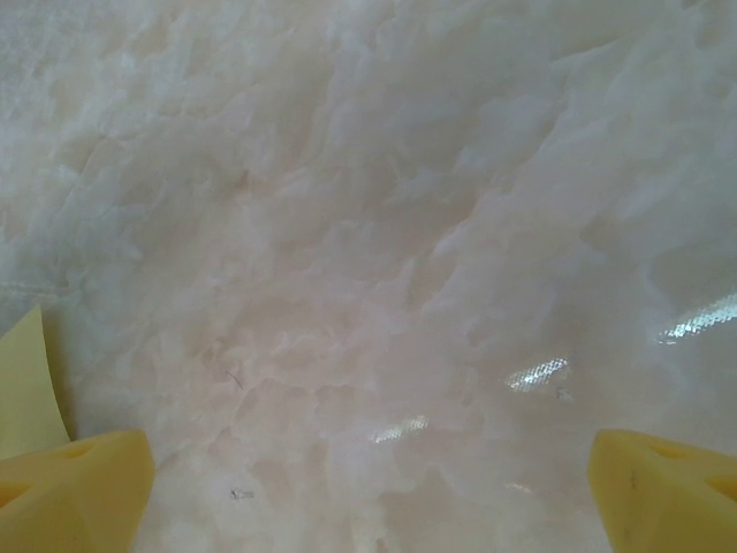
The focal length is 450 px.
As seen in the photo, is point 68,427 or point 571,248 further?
point 68,427

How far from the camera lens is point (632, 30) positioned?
163 mm

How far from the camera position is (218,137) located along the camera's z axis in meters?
0.242

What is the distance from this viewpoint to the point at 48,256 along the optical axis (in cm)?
29.2

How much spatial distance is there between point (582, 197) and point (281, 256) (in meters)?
0.130

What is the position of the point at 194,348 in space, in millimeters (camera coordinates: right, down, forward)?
(-89, 34, 230)

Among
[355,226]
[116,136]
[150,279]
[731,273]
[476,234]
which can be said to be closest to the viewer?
[731,273]

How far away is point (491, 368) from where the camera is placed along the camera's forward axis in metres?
0.168

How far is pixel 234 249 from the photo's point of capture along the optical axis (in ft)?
0.746

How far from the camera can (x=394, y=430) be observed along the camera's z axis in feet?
0.591

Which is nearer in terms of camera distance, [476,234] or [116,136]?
[476,234]

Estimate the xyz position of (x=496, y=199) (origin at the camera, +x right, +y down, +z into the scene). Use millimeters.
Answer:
(50, -32, 175)

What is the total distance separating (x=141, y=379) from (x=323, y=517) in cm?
12.6

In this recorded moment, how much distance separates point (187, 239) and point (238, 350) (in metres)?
0.071

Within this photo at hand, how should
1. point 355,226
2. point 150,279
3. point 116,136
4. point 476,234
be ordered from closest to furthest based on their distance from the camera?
1. point 476,234
2. point 355,226
3. point 150,279
4. point 116,136

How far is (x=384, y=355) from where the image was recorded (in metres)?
0.186

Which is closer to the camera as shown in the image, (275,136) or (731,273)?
(731,273)

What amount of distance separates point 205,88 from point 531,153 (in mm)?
183

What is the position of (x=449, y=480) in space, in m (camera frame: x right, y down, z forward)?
(0.030, 0.075, 0.169)

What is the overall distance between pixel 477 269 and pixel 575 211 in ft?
0.133

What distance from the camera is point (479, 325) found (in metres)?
0.172

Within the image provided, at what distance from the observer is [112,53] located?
29.4cm

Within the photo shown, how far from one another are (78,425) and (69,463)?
0.221 m
